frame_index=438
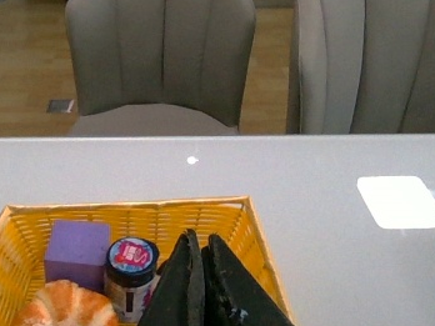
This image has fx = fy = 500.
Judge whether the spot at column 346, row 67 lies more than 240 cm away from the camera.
No

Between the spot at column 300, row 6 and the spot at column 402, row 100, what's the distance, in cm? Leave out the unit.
37.8

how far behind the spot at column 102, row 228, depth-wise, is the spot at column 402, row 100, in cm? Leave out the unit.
75.9

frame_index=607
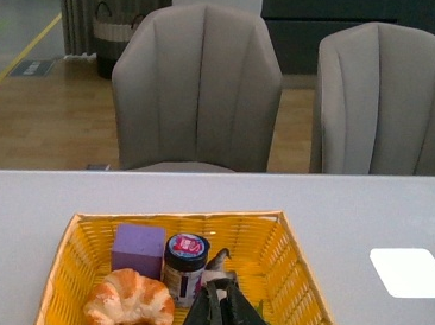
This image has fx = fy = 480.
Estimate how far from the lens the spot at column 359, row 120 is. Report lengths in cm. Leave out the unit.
121.6

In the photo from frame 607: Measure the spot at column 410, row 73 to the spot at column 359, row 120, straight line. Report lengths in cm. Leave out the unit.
16.6

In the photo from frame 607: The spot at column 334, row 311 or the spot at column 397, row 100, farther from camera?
spot at column 397, row 100

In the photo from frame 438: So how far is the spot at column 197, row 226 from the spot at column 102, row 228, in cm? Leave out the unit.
10.9

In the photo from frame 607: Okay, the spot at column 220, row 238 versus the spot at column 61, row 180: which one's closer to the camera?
spot at column 220, row 238

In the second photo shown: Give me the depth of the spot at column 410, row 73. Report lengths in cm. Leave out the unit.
122.5

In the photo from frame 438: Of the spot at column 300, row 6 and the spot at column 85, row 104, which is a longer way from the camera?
spot at column 85, row 104

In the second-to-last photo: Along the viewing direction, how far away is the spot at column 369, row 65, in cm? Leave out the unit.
118.5

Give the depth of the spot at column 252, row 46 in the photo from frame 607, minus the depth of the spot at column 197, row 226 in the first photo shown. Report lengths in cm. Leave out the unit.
66.4

